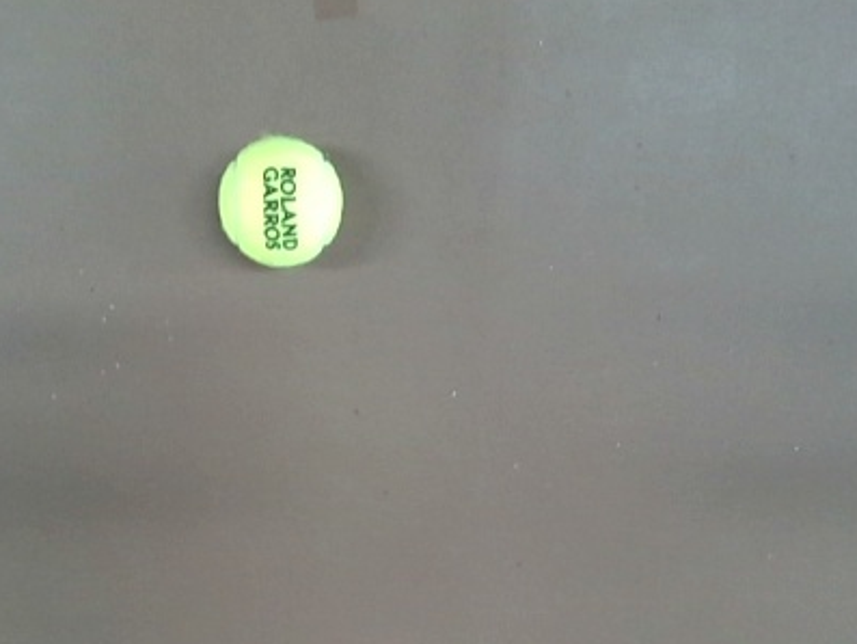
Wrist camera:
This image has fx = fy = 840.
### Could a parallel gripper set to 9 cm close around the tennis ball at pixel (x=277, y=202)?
Yep

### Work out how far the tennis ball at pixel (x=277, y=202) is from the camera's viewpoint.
About 43.6 cm from the camera.

